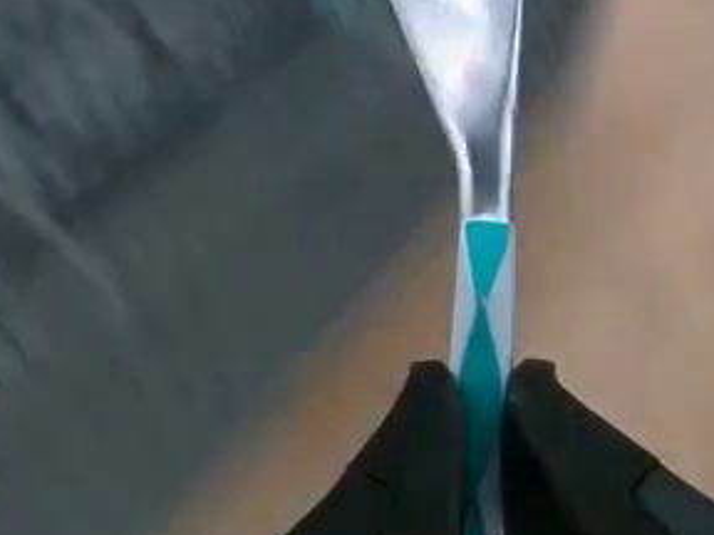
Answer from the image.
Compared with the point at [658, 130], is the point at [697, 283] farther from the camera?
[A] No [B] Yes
[A]
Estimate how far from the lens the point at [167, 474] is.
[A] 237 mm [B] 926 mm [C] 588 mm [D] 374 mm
[A]
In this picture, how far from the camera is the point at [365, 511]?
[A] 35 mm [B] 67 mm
[B]
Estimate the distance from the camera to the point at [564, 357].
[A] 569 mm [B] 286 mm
[B]
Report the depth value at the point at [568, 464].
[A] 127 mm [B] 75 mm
[B]
